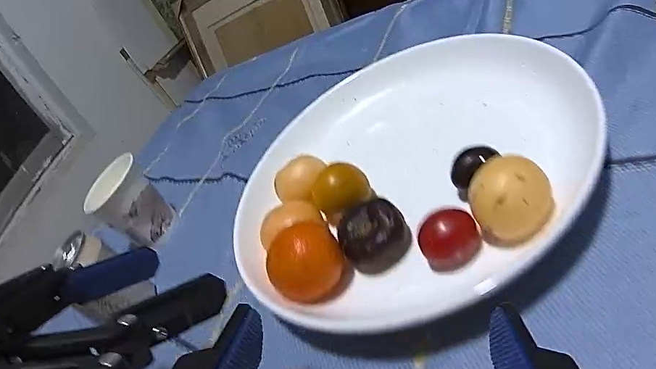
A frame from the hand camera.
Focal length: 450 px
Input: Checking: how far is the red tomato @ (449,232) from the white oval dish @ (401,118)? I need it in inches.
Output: around 6.1 inches
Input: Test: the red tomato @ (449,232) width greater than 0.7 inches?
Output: yes
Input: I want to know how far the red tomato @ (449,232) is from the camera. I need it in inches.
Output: around 8.8 inches
